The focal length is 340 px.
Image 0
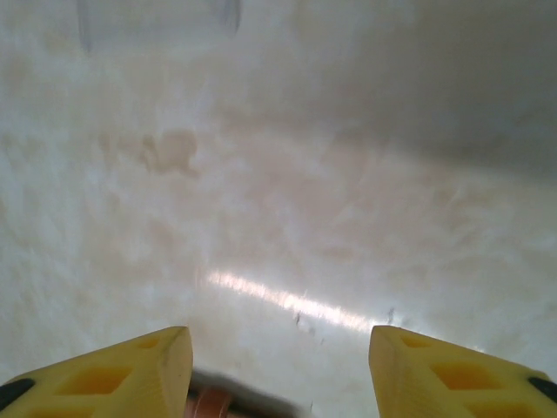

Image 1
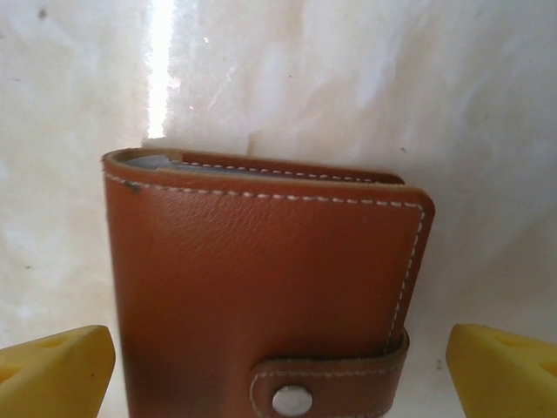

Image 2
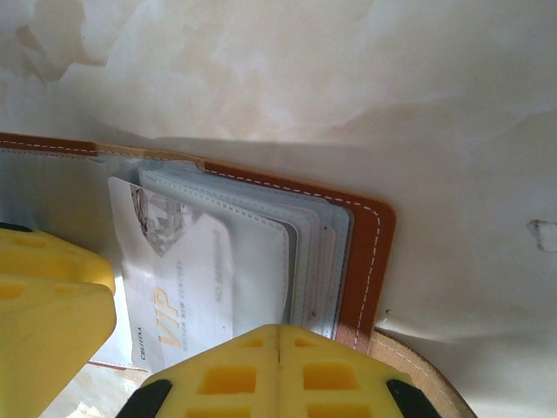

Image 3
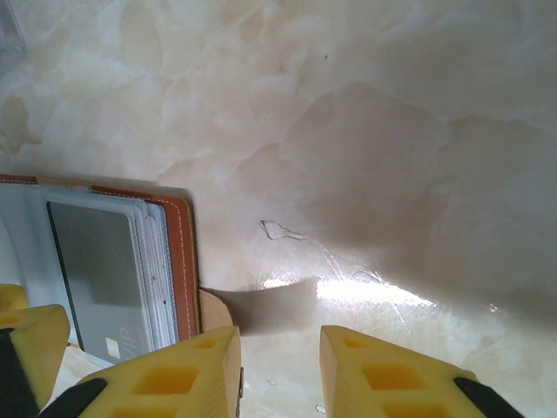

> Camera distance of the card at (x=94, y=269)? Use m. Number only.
0.157
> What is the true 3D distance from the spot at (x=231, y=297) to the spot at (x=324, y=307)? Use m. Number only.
0.041
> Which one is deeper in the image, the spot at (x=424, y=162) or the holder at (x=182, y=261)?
holder at (x=182, y=261)
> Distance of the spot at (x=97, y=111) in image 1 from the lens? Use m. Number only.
0.088
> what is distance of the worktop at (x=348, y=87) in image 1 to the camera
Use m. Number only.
0.082
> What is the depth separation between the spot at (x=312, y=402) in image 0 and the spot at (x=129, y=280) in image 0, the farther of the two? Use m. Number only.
0.034
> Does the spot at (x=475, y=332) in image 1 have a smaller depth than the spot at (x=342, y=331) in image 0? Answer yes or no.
yes
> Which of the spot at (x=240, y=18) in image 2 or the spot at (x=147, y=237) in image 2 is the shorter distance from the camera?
spot at (x=240, y=18) in image 2
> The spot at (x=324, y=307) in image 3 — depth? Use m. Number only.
0.124
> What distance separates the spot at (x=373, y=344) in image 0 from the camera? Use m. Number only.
0.089
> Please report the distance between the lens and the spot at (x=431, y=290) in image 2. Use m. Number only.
0.090
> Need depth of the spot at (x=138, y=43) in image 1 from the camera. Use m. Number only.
0.082
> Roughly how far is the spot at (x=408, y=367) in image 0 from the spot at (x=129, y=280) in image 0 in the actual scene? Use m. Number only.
0.215
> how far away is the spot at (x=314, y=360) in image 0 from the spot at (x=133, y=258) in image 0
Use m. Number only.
0.136
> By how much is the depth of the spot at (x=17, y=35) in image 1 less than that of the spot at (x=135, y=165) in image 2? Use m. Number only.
0.025
